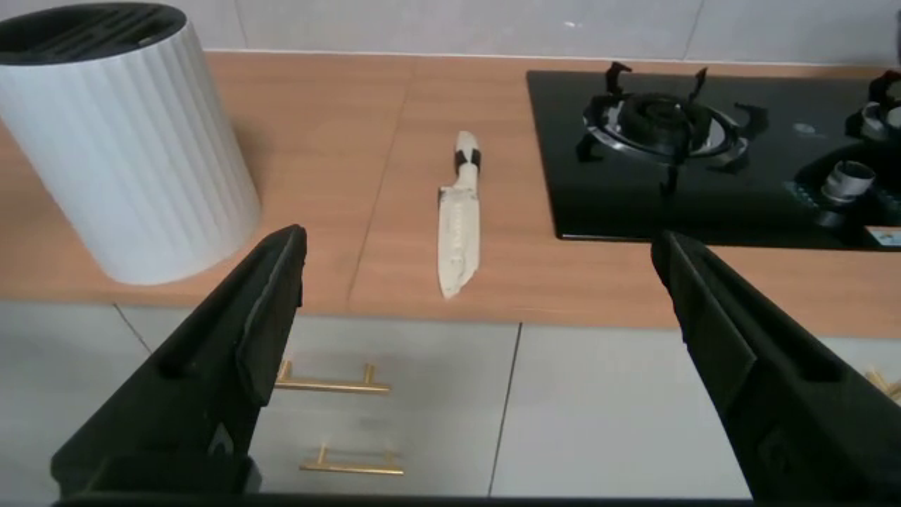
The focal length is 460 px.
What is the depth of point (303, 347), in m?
0.500
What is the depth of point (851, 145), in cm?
62.7
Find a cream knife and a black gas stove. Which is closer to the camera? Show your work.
Cream knife: pixel (462, 213), depth ≈ 49.1 cm
Black gas stove: pixel (718, 127), depth ≈ 65.0 cm
Compare the depths: 49.1 < 65.0
Answer: cream knife
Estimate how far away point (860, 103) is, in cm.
72.4
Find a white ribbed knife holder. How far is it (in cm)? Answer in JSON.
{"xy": [127, 141], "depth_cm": 33.4}
